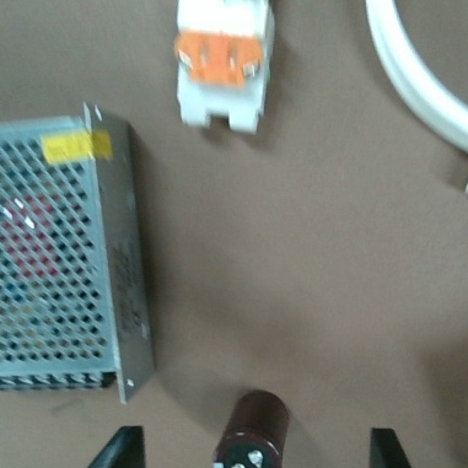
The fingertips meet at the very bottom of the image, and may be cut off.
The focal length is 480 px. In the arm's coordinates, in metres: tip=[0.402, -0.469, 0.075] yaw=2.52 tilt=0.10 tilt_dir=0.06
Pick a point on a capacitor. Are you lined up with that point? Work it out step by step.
Capacitor: pixel (252, 440)
Where the gripper would land: (277, 382)
Error right in the picture ≈ -0.006 m
Error up in the picture ≈ -0.007 m
Picture right, in the arm's axes = (cos(yaw), sin(yaw)) = (cos(2.52), sin(2.52)) = (-0.813, 0.582)
Picture up, in the arm's axes = (-sin(yaw), cos(yaw)) = (-0.582, -0.813)
Move = error right × picture right + error up × picture up = -0.006 × (-0.813, 0.582) + (-0.007) × (-0.582, -0.813) = (0.009, 0.002) m
Target = tip + move = (0.402, -0.469) + (0.009, 0.002) = (0.411, -0.467) m
Length of the move = √(0.009² + 0.002²) = 0.009 m
Lined up (within 0.02 m)? 0.009 < 0.02, so yes
